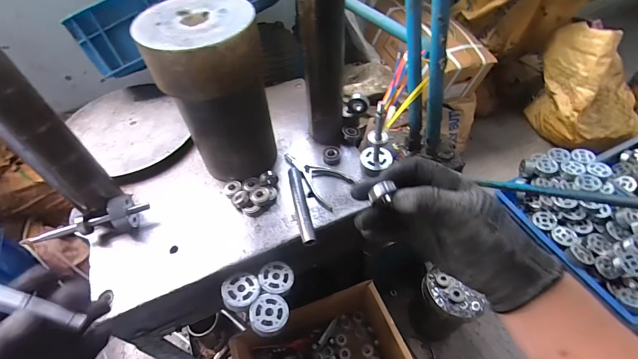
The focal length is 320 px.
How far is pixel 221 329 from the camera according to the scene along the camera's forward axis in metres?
0.781

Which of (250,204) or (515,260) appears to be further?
(250,204)

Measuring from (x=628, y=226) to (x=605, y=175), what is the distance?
12.9cm

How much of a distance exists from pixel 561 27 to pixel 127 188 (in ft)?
4.099

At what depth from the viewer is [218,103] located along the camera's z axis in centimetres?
42.0

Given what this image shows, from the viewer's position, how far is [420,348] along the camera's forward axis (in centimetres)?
79.2

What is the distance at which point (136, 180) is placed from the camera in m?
0.568

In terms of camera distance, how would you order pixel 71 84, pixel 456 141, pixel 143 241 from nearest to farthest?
pixel 143 241
pixel 71 84
pixel 456 141

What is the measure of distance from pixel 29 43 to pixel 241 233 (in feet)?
2.694

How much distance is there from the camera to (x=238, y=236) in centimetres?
49.8

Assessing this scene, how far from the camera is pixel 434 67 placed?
1.716 ft

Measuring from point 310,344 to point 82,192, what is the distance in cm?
55.2

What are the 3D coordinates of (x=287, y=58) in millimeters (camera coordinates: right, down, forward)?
(-85, -329, 882)

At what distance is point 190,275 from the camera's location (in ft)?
1.524

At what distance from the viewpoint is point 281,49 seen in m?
0.872

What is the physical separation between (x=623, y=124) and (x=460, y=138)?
53.1 cm

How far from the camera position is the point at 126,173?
0.564m

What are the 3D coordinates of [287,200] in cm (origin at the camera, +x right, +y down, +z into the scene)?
(-5.1, 3.4, 53.0)

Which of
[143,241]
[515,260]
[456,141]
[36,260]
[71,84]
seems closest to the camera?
[515,260]

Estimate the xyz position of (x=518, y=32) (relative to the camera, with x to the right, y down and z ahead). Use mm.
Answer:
(621, -459, 1011)

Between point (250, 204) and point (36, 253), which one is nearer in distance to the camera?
point (250, 204)

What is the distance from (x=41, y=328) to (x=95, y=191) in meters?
0.267

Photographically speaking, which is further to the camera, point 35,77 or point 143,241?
point 35,77
